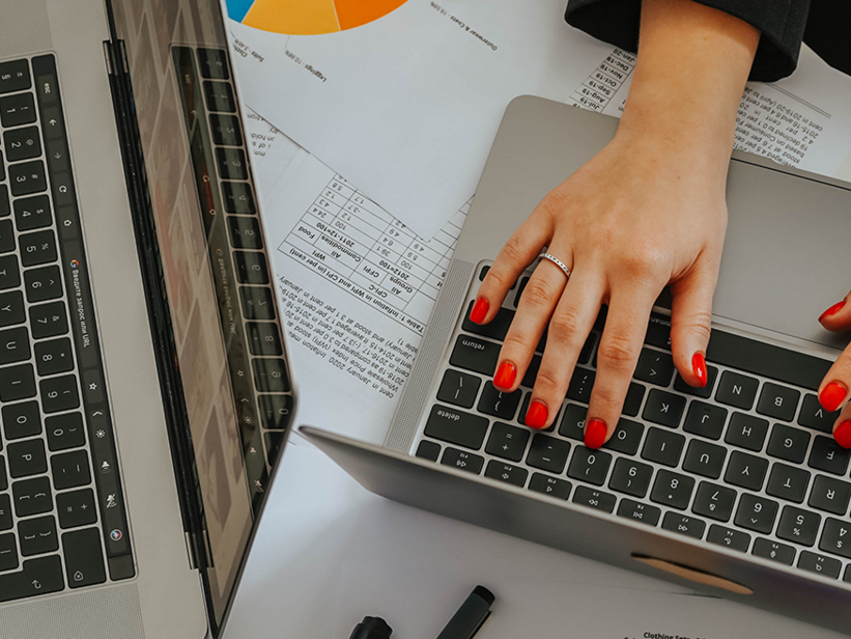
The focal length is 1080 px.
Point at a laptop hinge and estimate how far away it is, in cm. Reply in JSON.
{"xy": [159, 310], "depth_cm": 54.3}
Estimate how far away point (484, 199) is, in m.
0.60
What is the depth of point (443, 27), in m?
0.66
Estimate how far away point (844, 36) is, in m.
0.76
